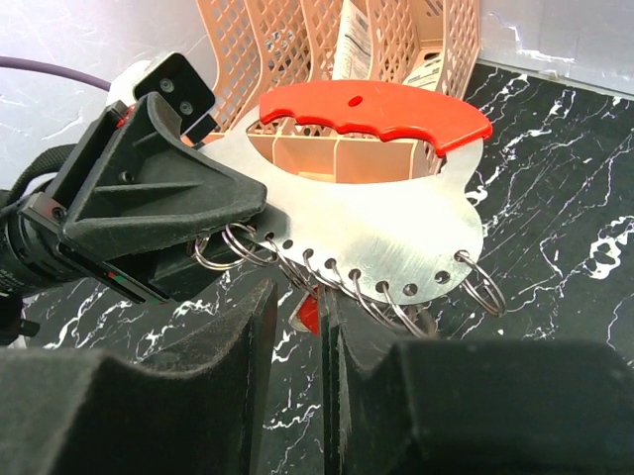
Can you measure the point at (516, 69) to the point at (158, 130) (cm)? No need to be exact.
Around 47 cm.
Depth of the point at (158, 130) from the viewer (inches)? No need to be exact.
Roughly 7 in from the viewpoint.
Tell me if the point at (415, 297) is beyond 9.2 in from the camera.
no
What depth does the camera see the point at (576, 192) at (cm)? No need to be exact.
Its depth is about 37 cm.
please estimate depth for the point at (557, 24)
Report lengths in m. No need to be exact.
I'd estimate 0.44 m.
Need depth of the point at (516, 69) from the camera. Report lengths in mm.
485 mm.
